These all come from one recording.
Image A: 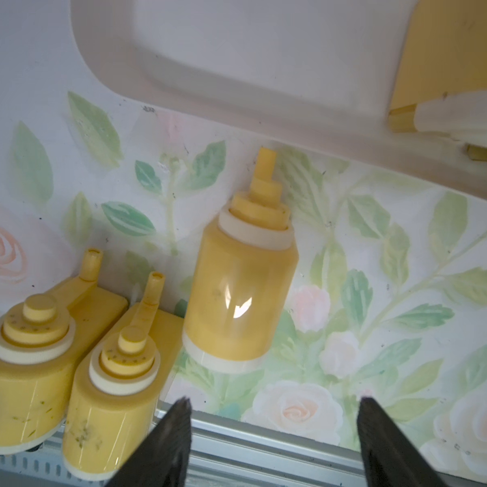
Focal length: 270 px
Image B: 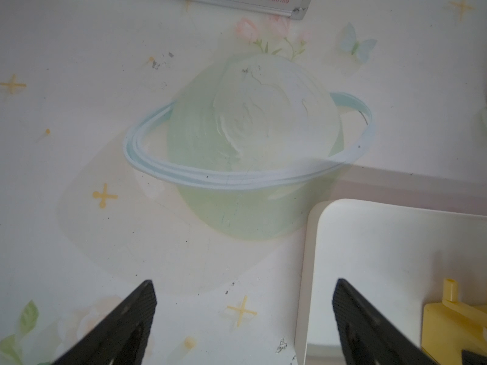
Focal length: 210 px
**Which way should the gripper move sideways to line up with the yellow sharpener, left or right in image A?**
Left.

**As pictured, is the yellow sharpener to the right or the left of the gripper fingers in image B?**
Right.

